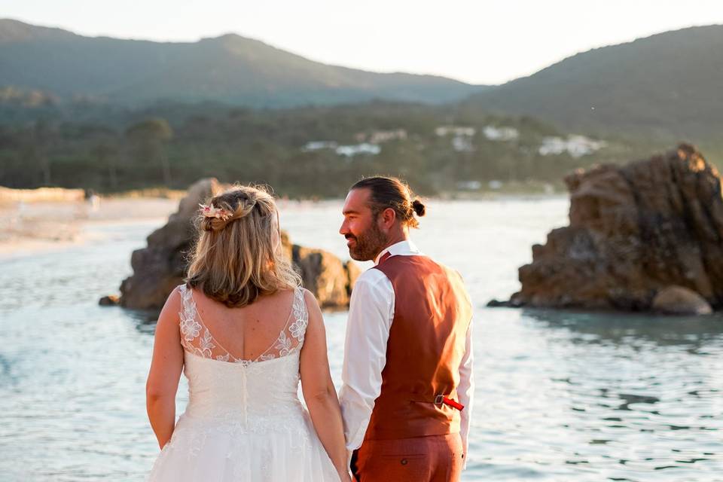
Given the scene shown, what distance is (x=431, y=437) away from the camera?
3.08 metres

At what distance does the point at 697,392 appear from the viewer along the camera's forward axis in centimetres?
990

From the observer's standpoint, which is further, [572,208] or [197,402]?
[572,208]

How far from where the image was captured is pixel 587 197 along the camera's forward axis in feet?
54.4

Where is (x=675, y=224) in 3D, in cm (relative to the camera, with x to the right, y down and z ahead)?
(509, -27, 1622)

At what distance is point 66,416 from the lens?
8.84m

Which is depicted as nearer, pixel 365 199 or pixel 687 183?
pixel 365 199

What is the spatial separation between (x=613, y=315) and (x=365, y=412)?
12.8m

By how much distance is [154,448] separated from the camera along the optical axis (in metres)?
7.64

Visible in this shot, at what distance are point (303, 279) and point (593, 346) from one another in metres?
4.92

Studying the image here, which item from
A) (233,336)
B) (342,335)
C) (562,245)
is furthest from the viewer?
(562,245)

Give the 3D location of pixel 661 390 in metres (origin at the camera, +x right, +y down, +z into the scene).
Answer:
(3.01, 1.50, 10.02)

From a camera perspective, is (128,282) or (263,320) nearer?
(263,320)

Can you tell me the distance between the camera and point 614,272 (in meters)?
16.0

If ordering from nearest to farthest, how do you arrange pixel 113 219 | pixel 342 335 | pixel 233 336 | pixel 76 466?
pixel 233 336 < pixel 76 466 < pixel 342 335 < pixel 113 219

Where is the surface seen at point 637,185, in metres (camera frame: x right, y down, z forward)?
(4.59, -0.92, 16.62)

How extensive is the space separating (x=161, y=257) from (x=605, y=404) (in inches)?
361

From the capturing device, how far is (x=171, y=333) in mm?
2984

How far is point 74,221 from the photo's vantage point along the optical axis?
41406 millimetres

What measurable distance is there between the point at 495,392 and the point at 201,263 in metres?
7.57

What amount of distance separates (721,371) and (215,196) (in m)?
9.48

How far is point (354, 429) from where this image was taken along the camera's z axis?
10.2ft

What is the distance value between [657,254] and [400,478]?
1381 centimetres
